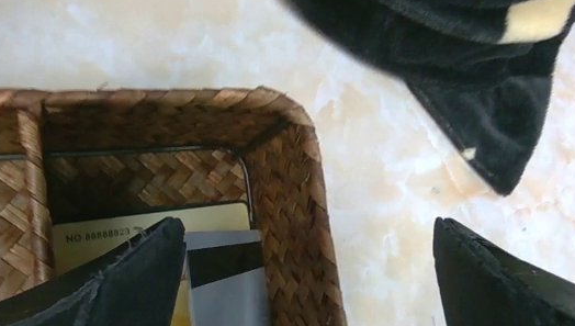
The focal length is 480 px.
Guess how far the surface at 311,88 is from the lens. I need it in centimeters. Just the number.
28.3

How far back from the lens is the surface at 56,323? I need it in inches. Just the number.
3.0

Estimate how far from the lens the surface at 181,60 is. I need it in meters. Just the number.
0.251

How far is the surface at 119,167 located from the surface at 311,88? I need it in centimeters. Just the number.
11.9

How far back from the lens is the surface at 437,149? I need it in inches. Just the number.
12.5

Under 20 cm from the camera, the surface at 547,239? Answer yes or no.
No

